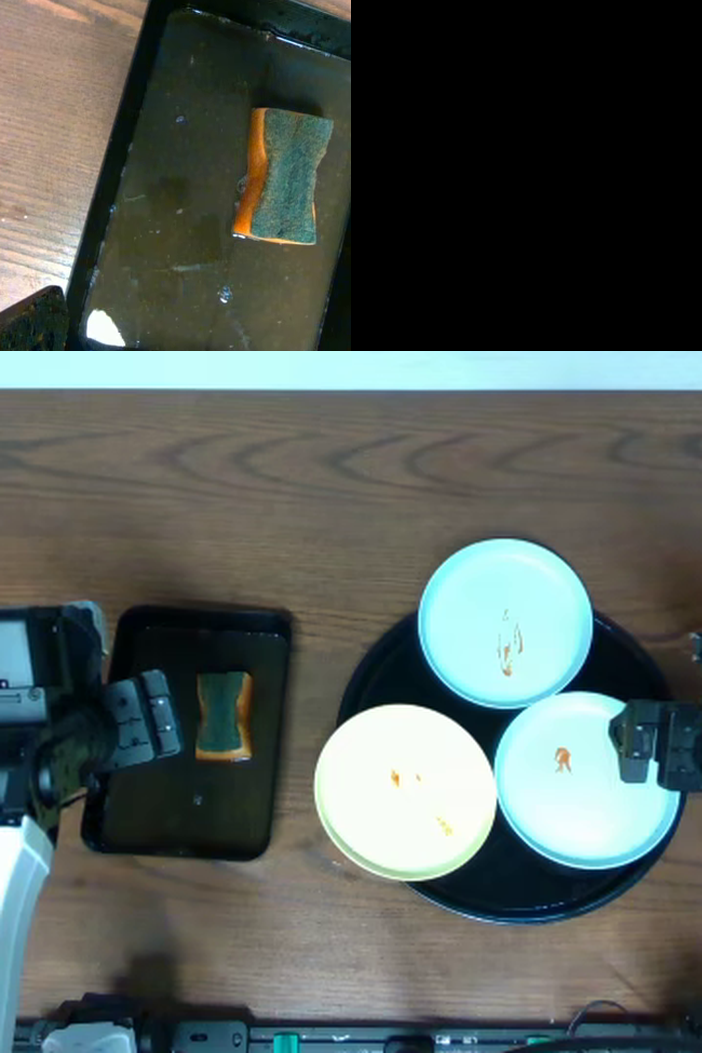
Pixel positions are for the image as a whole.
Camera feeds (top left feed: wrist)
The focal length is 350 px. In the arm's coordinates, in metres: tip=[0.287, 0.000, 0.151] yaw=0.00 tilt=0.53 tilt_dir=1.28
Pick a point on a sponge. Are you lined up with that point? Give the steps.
Sponge: pixel (283, 176)
Spot straight below the gripper: (182, 239)
Error right in the picture ≈ 0.064 m
Error up in the picture ≈ 0.044 m
Picture right, in the arm's axes = (cos(yaw), sin(yaw)) = (cos(0.00), sin(0.00)) = (1.000, 0.000)
Picture up, in the arm's axes = (-sin(yaw), cos(yaw)) = (0.000, 1.000)
Move = error right × picture right + error up × picture up = 0.064 × (1.000, 0.000) + 0.044 × (0.000, 1.000) = (0.064, 0.044) m
Target = tip + move = (0.287, 0.000) + (0.064, 0.044) = (0.351, 0.044) m
Distance to move = √(0.064² + 0.044²) = 0.078 m
Lined up (within 0.02 m)? 0.078 ≥ 0.02, so no
